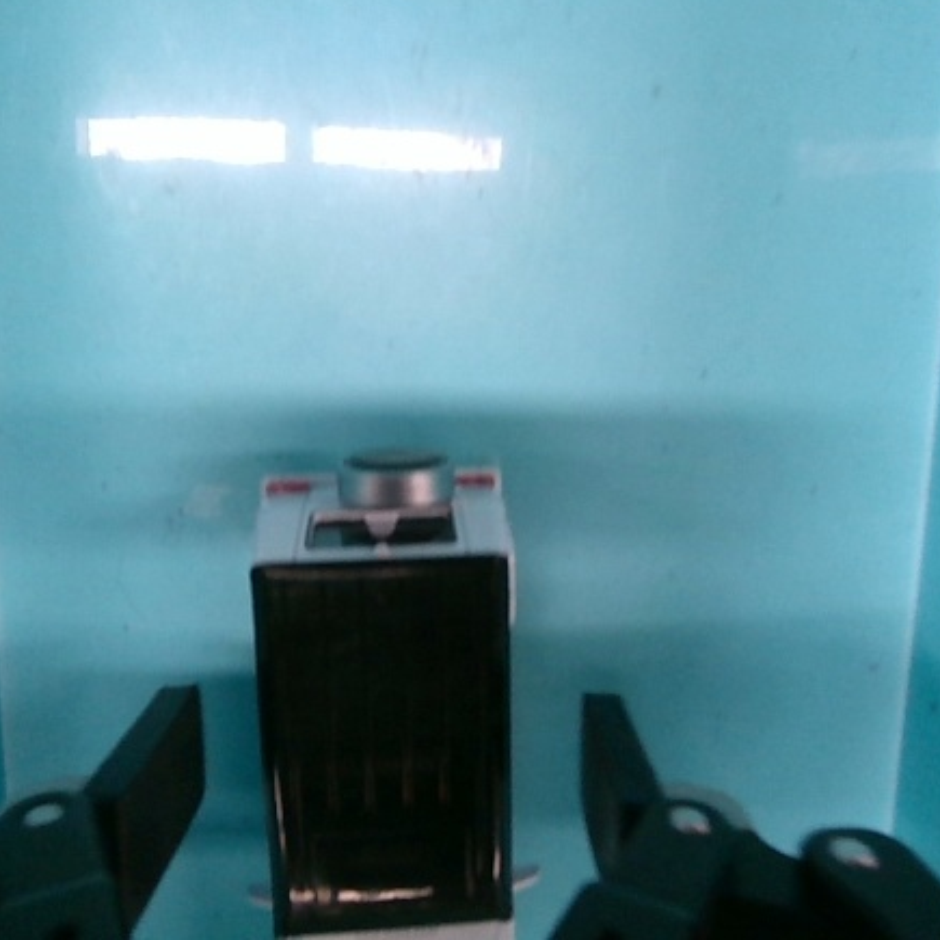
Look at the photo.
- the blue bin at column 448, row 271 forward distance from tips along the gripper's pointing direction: 2.9 centimetres
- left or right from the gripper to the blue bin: Right
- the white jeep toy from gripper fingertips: 2.2 centimetres
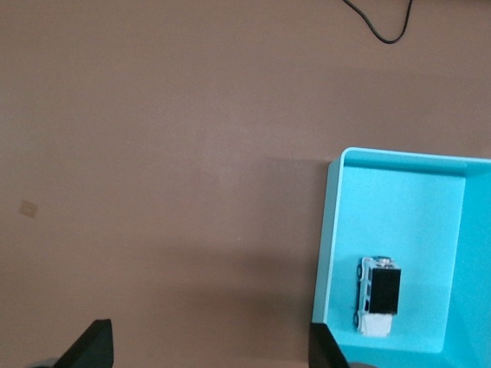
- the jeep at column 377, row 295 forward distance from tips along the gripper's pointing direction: 32.1 centimetres
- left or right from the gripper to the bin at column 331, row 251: Right
